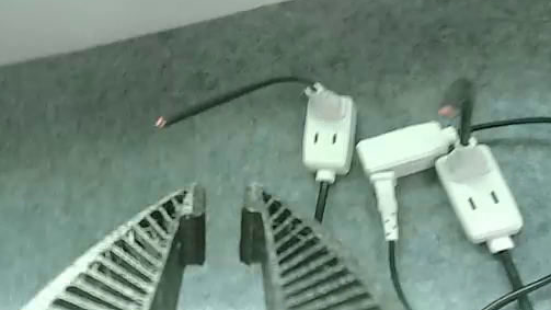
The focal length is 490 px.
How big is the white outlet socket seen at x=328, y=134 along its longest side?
About 2.3 in
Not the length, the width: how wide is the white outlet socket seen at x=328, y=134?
About 1.3 in
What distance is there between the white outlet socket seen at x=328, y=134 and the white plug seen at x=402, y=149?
About 1.9 in
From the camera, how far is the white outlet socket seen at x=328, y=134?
About 12.4 in
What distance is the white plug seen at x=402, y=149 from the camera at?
About 11.2 in
